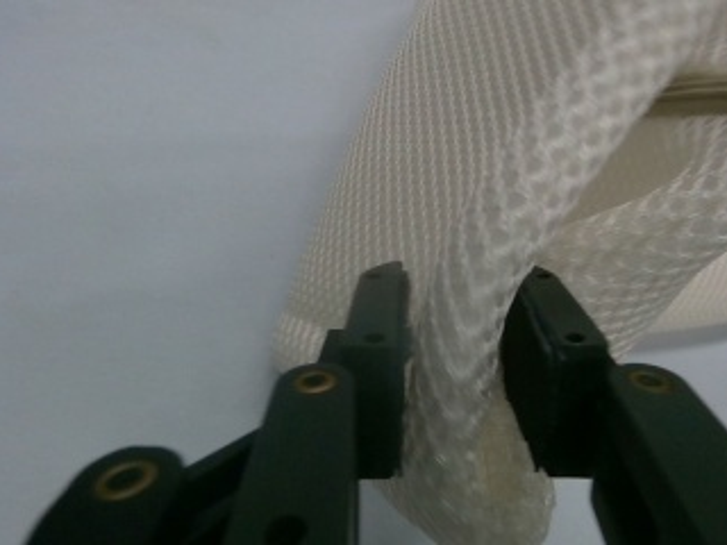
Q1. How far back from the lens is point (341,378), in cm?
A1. Approximately 7.3 centimeters.

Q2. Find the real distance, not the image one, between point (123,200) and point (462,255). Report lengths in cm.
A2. Approximately 15.6 centimeters.

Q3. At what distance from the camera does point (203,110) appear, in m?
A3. Approximately 0.224 meters.

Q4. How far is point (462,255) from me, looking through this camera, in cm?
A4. Approximately 8.4 centimeters.

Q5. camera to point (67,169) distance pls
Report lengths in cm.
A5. Approximately 19.4 centimeters.

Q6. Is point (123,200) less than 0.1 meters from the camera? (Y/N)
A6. N.

